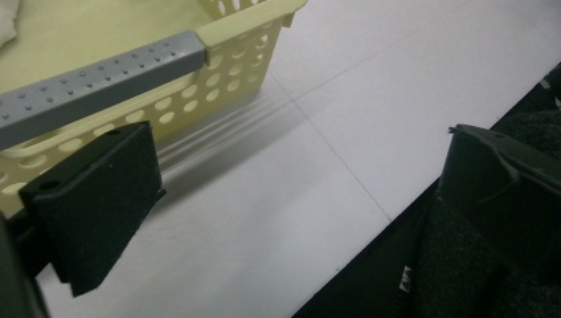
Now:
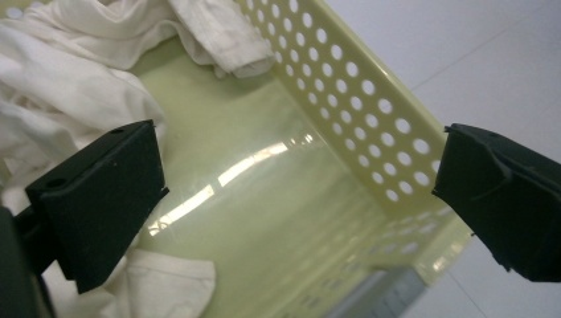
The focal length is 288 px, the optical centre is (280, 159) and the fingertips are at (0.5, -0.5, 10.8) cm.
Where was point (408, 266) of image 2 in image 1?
[189, 31]
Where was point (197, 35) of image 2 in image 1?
out of view
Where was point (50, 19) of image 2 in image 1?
out of view
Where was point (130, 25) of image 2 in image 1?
out of view
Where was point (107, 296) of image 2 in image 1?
out of view
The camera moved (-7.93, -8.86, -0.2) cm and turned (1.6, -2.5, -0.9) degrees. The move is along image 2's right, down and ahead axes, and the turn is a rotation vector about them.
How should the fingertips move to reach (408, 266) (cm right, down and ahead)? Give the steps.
Same point in image 1: (189, 31)
Lens distortion: small
Corrected for the turn = (189, 31) rotated by (-1.6, 2.5, 0.9) degrees = (206, 41)
Disparity in y = 41 − 266 = -225 px
Pixels from centre = 41 − 159 = -118 px
Depth = (focal length × move down − pixels from centre × move ahead) / disparity = (288 × (-8.86) − (-118) × (-0.2)) / (-225) = (-2551.68 − 23.6) / (-225) = -2575.28 / (-225) = 11.4 cm
Right of the camera = (x − centre x) × depth / focal length = (408 − 280) × 11.4 / 288 = 5.1 cm
Down from the camera = (y − centre y) × depth / focal length = (266 − 159) × 11.4 / 288 = 4.2 cm
Offset = (right, down, depth) − fingertips = (5.1, 4.2, 11.4) − (0.5, -0.5, 10.8) = (4.6, 4.7, 0.6) cm
Is that point where the fingertips would close? no
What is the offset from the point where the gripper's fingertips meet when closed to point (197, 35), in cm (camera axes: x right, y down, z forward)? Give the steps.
Same point in image 1: out of view, so can't triangulate
Depth ≈ 20.4 cm
Right of the camera = (x − centre x) × depth / focal length = (197 − 280) × 20.4 / 288 = -5.9 cm
Down from the camera = (y − centre y) × depth / focal length = (35 − 159) × 20.4 / 288 = -8.8 cm
Offset = (right, down, depth) − fingertips = (-5.9, -8.8, 20.4) − (0.5, -0.5, 10.8) = (-6.4, -8.3, 9.6) cm
Is that point where the fingertips would close? no
